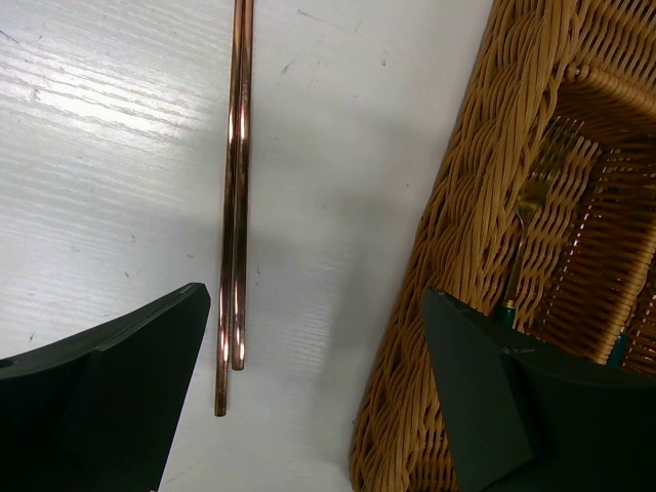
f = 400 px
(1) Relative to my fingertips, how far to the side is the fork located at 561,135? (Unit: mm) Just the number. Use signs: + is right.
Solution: +139
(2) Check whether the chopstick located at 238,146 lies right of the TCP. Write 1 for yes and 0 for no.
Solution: 0
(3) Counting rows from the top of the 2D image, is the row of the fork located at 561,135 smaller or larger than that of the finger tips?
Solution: smaller
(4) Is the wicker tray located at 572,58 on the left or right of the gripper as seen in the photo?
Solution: right
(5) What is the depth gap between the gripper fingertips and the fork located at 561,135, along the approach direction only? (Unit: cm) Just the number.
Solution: 11.5
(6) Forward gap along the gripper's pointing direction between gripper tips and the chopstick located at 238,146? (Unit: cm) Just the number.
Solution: 8.0
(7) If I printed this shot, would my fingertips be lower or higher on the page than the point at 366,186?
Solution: lower
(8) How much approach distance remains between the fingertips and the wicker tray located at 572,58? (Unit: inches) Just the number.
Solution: 3.4
